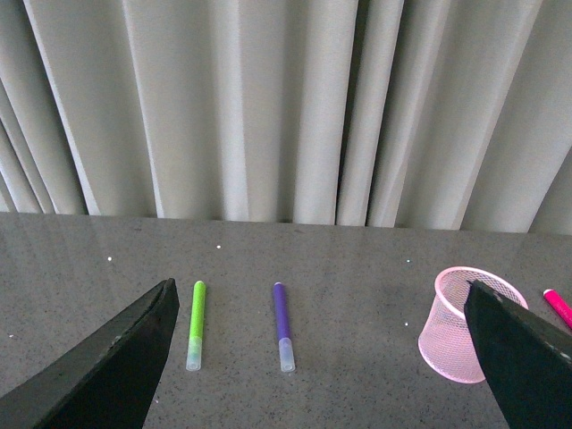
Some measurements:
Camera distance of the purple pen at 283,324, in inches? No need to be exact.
17 in

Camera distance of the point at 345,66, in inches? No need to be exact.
20 in

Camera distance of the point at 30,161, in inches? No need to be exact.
24 in

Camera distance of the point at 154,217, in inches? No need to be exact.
26 in

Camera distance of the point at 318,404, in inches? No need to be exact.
14 in

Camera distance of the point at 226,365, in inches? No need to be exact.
16 in

